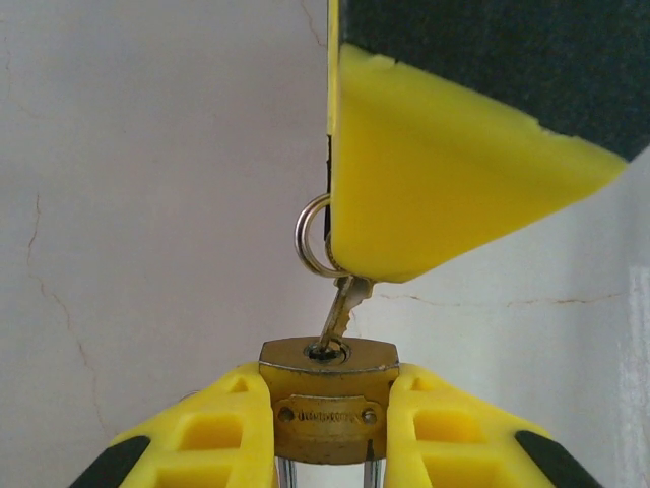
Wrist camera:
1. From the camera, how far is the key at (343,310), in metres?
0.086 m
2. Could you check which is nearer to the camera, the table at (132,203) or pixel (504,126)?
pixel (504,126)
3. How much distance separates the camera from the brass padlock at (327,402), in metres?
0.081 m
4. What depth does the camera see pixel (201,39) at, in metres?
0.316 m
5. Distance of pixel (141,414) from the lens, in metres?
0.232 m
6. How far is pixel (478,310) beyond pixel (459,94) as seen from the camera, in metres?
0.166 m
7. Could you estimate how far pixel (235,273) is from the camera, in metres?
0.246 m
